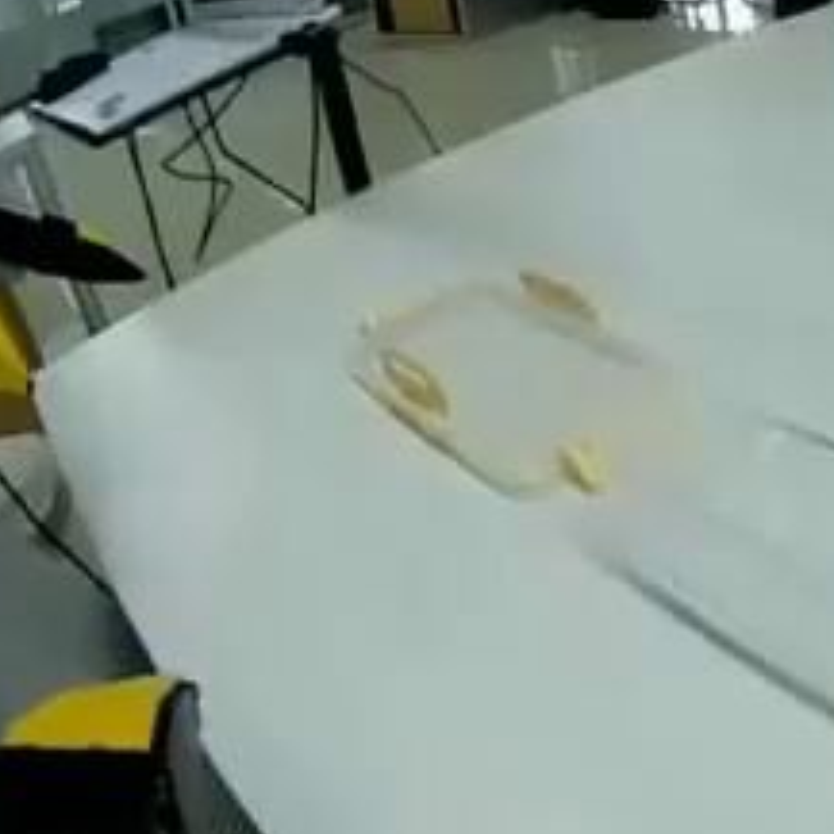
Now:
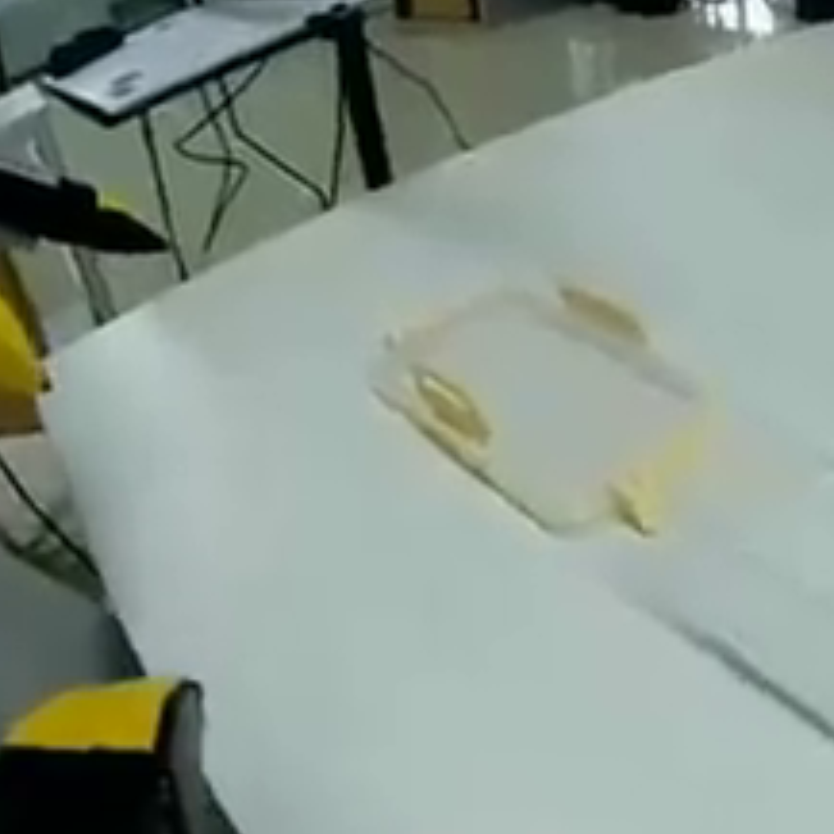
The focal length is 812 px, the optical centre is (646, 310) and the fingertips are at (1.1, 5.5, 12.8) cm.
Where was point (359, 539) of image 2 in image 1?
[332, 511]
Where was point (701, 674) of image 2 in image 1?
[648, 624]
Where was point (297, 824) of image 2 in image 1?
[301, 815]
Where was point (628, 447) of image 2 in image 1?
[580, 416]
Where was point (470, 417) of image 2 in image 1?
[432, 392]
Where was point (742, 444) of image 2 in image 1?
[693, 411]
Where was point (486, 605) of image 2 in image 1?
[446, 562]
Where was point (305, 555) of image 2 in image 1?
[284, 529]
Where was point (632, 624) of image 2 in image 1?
[587, 581]
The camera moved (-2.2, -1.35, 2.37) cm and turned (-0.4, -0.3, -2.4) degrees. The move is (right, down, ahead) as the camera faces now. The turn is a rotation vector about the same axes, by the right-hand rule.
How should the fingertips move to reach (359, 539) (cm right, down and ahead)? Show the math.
Match in image 1: (332, 511)
Lens distortion: noticeable, but triangulation still works here
Corrected for the turn = (332, 511) rotated by (0.4, 0.3, 2.4) degrees = (329, 491)
Disparity in y = 491 − 539 = -48 px
Pixels from centre = 491 − 310 = 181 px
Depth = (focal length × move down − pixels from centre × move ahead) ÷ disparity = (812 × (-1.35) − 181 × 2.37) ÷ (-48) = (-1096.2 − 428.97) ÷ (-48) = -1525.17 ÷ (-48) = 31.8 cm
Right of the camera ≈ -12.1 cm
Down from the camera ≈ 9.7 cm
From the fingertips = (right, down, depth) − fingertips = (-12.1, 9.7, 31.8) − (1.1, 5.5, 12.8) = (-13.2, 4.2, 19.0) cm
If I closed now, would that point be between the fingertips? no
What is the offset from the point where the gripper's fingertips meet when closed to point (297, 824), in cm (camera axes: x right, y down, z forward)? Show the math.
Match in image 1: (301, 815)
Lens distortion: too large to triangulate
Depth ≈ 20.8 cm
Right of the camera ≈ -11.4 cm
Down from the camera ≈ 16.8 cm
From the fingertips = (right, down, depth) − fingertips = (-11.4, 16.8, 20.8) − (1.1, 5.5, 12.8) = (-12.5, 11.3, 8.0) cm
If I closed now, would that point be between the fingertips? no
